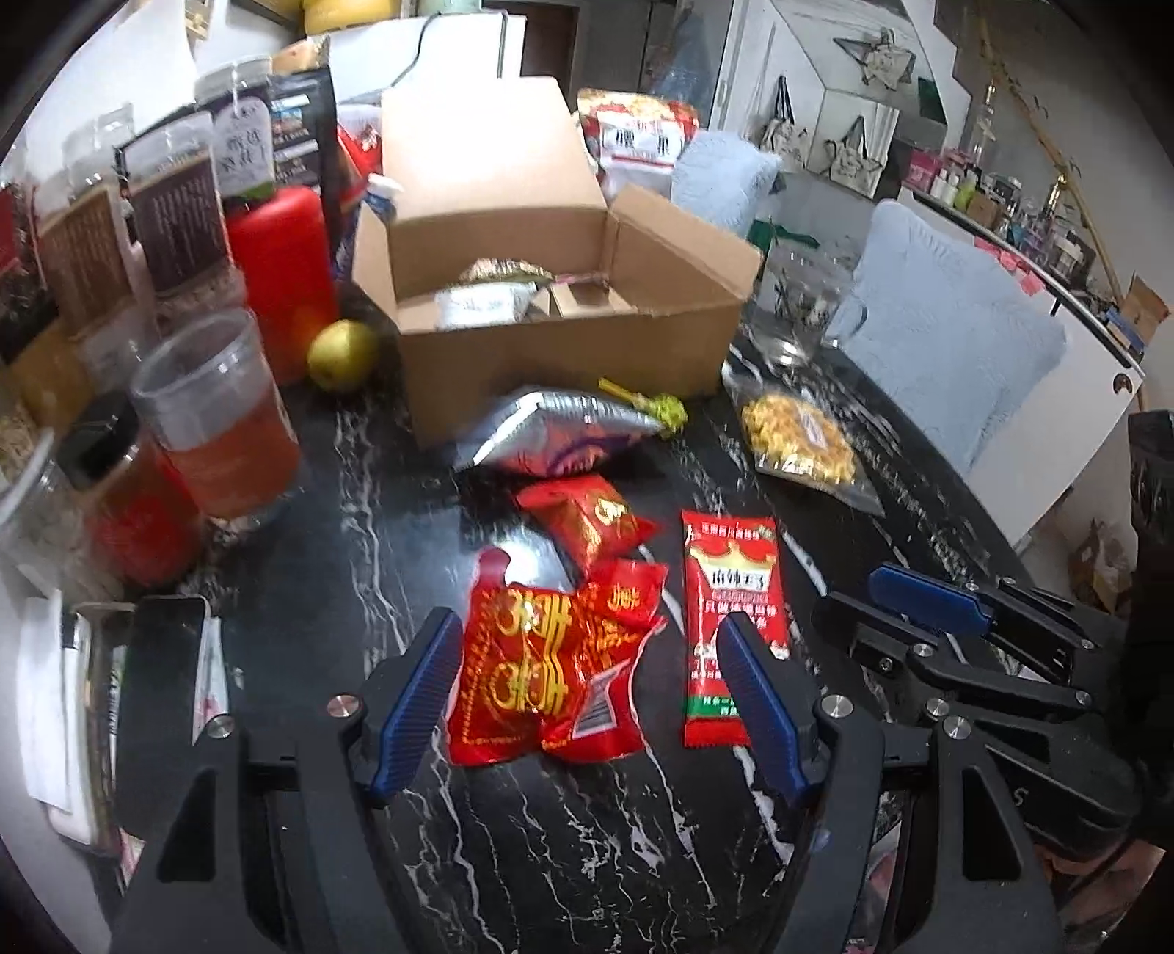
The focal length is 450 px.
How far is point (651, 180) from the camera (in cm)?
49.7
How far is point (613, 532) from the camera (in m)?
0.219
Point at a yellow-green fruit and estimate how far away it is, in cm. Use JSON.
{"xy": [344, 352], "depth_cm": 27.3}
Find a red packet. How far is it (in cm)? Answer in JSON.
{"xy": [585, 511], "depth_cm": 22.3}
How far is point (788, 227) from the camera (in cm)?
195.4
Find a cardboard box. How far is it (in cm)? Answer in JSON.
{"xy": [495, 177], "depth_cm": 37.4}
